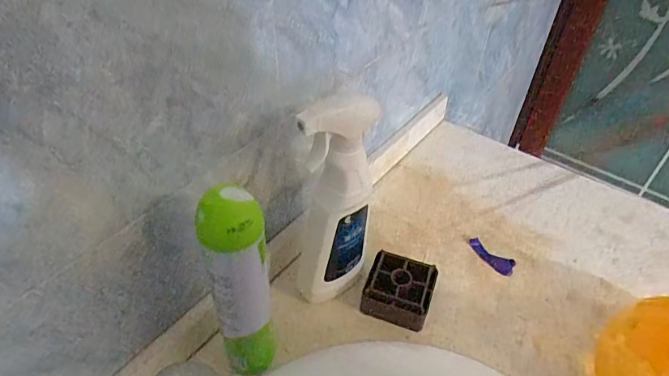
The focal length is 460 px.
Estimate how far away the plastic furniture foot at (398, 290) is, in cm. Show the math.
Opposite edges: (366, 280), (431, 300)
Actual size ≈ 8.3 cm
Size in pixels = sqrt((431 - 366)^2 + (300 - 280)^2) = 68 px
Depth = focal length * actual size / size in pixels = 460 * 8.3 / 68 = 56.1 cm
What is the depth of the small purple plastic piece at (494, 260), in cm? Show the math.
Opposite edges: (467, 242), (513, 269)
Actual size ≈ 7.3 cm
Size in pixels = sqrt((513 - 467)^2 + (269 - 242)^2) = 53 px
Depth = focal length * actual size / size in pixels = 460 * 7.3 / 53 = 63.4 cm
